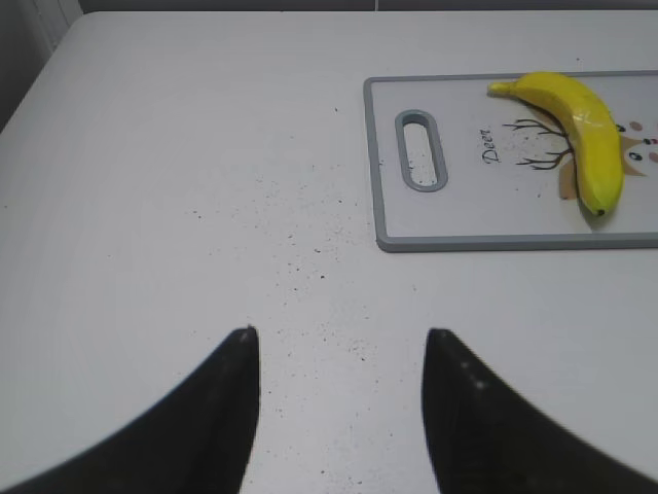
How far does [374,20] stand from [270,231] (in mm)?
346

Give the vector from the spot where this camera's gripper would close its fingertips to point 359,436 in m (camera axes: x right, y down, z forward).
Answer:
(0.015, 0.097, 0.200)

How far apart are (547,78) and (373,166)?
7.58 inches

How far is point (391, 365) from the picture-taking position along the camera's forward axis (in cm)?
34.8

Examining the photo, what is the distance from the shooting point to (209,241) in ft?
1.37

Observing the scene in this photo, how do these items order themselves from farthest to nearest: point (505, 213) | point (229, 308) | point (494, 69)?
1. point (494, 69)
2. point (505, 213)
3. point (229, 308)

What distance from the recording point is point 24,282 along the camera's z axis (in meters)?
0.39

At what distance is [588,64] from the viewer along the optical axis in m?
0.56

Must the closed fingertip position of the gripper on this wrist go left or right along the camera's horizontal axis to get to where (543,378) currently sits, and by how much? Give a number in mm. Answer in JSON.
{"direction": "right", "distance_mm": 140}

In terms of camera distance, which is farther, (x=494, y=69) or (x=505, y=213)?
(x=494, y=69)

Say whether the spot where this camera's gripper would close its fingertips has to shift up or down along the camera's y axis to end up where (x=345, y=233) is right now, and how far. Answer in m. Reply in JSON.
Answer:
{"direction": "up", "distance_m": 0.031}

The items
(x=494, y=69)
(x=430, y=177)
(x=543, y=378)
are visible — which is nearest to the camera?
(x=543, y=378)

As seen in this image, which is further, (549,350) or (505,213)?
(505,213)

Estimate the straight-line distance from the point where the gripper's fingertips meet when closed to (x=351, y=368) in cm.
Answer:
23.6

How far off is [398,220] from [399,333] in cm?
10.1

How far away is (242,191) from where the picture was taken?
0.45m

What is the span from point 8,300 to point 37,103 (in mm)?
245

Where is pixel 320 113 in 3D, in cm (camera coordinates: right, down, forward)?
(-1.2, -12.0, 51.7)

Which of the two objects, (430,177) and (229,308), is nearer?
(229,308)

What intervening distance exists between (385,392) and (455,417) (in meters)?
0.25

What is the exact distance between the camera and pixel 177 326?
14.52 inches

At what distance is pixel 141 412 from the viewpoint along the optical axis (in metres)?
0.33

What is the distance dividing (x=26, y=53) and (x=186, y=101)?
24.7 cm

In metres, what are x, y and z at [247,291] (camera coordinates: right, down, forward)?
(-0.065, 0.046, 0.386)

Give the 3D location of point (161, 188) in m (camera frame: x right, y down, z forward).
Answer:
(-0.153, -0.038, 0.454)

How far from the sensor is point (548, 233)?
409 millimetres

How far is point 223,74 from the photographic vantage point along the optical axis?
560 mm
